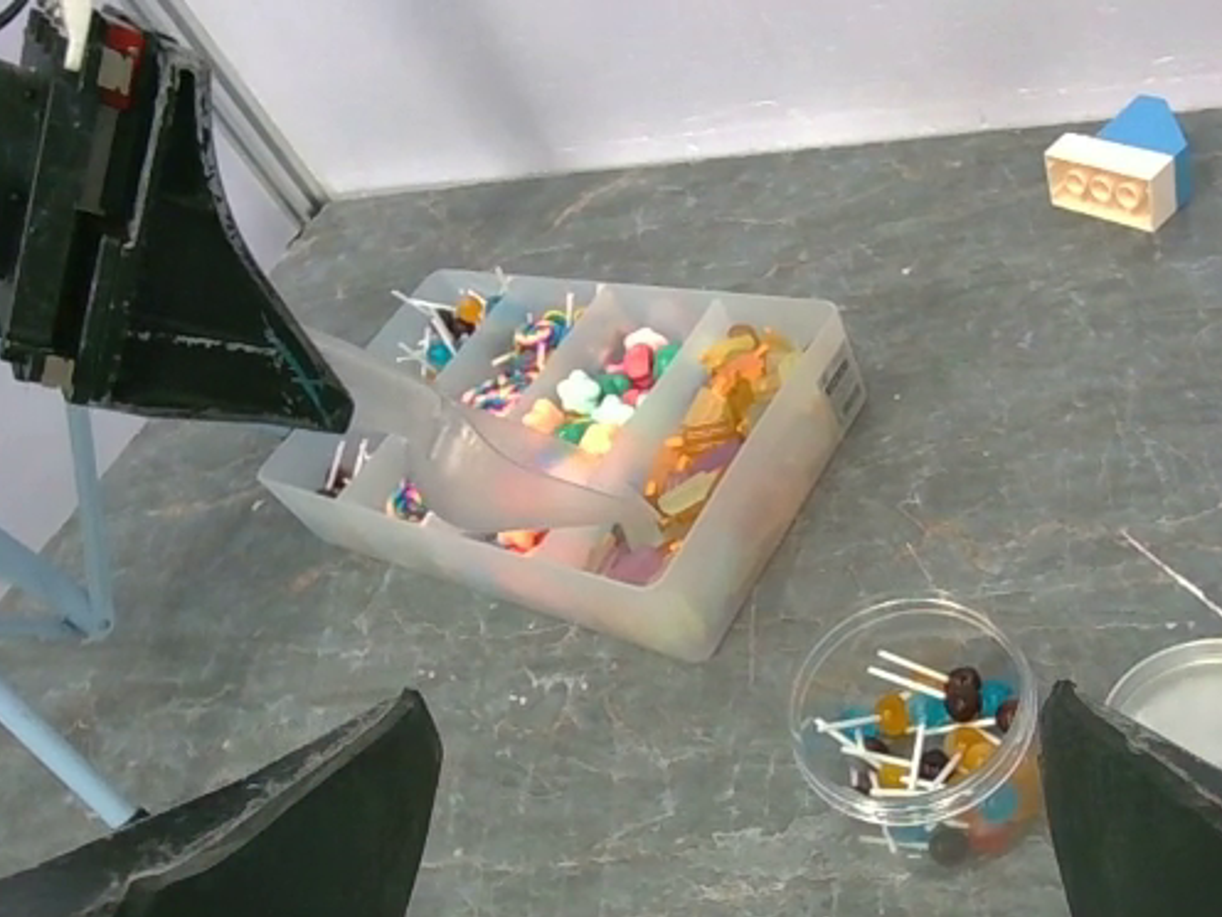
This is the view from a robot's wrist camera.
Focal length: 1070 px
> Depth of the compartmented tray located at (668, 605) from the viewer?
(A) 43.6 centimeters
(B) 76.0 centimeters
(A) 43.6 centimeters
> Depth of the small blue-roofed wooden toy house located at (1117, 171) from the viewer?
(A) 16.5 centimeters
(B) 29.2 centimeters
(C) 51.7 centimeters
(C) 51.7 centimeters
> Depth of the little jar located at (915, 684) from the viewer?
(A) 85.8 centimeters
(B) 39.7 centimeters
(B) 39.7 centimeters
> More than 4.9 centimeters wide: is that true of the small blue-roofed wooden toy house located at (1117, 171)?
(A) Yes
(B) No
(A) Yes
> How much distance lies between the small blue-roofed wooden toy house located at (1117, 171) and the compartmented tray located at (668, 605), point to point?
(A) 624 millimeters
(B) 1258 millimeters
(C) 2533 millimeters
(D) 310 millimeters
(D) 310 millimeters
